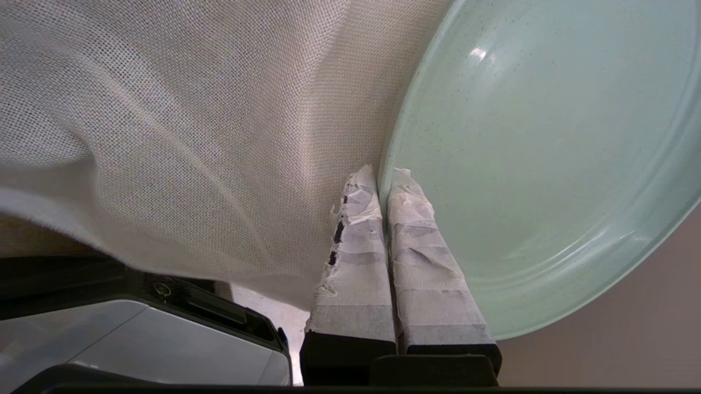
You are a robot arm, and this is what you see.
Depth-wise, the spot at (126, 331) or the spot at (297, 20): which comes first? spot at (297, 20)
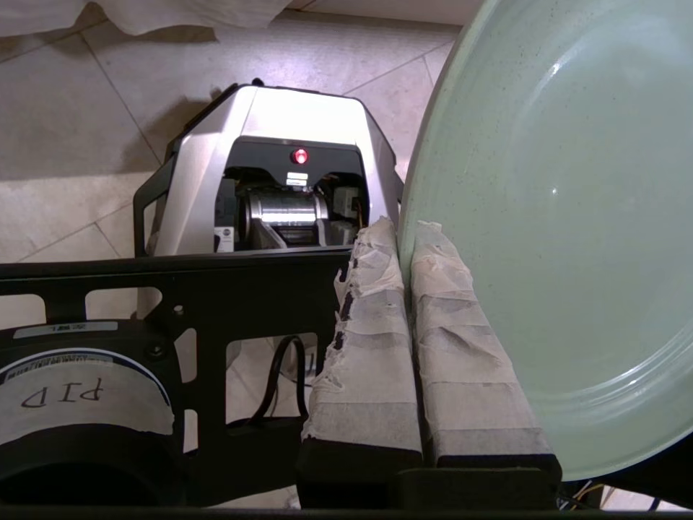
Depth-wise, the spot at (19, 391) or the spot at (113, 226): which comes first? spot at (19, 391)
